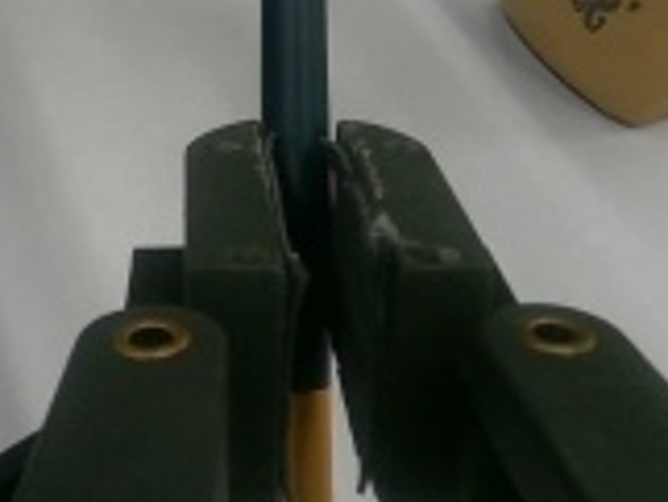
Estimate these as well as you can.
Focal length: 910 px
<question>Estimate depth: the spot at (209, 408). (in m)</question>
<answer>Approx. 0.065 m.</answer>
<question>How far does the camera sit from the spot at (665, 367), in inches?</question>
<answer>Approx. 9.3 in.</answer>
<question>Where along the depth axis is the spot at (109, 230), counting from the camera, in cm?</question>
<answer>Approx. 22.6 cm.</answer>
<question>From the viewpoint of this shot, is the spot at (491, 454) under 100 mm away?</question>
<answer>Yes.</answer>
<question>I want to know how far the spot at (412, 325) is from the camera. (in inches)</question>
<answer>Approx. 3.1 in.</answer>
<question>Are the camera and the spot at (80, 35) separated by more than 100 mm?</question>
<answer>Yes.</answer>
